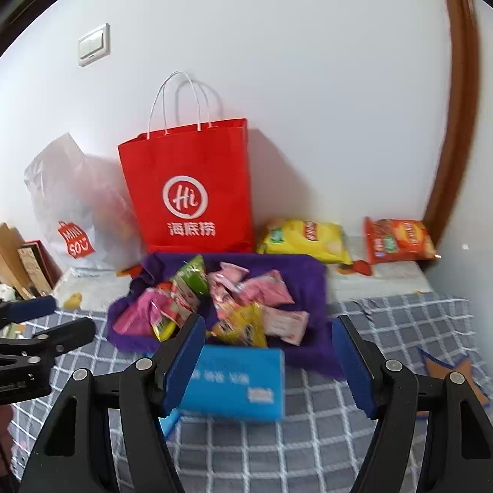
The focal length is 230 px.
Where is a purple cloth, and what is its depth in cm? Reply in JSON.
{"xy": [303, 274], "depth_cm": 41.8}
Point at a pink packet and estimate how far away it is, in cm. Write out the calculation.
Location: (288, 325)
Endpoints: (263, 323), (305, 328)
Size in pixels = √((305 - 263)² + (328 - 323)²) = 42 px
Physical size ≈ 6.2 cm
Distance = focal length × physical size / size in pixels = 230 × 6.2 / 42 = 34.0 cm
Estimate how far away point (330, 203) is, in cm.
51.3
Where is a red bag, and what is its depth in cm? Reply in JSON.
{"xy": [187, 177], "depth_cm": 35.5}
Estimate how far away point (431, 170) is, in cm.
44.6
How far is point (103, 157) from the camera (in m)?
0.399
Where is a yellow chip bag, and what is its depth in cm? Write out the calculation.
Location: (320, 240)
Endpoints: (264, 237), (344, 244)
Size in pixels = √((344 - 264)² + (244 - 237)²) = 80 px
Physical size ≈ 16.8 cm
Distance = focal length × physical size / size in pixels = 230 × 16.8 / 80 = 48.3 cm
